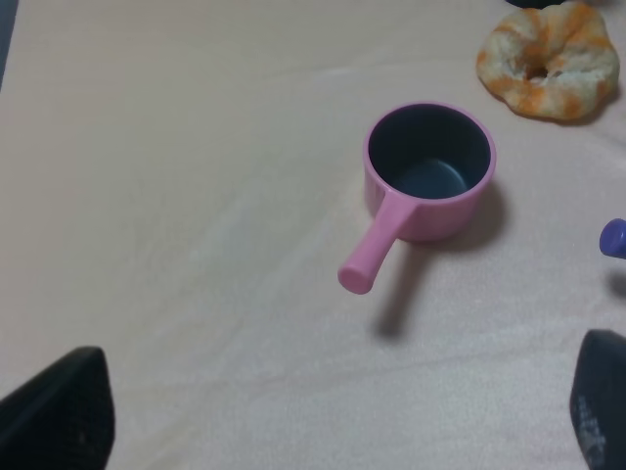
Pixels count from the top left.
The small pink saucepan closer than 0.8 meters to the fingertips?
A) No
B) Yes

B) Yes

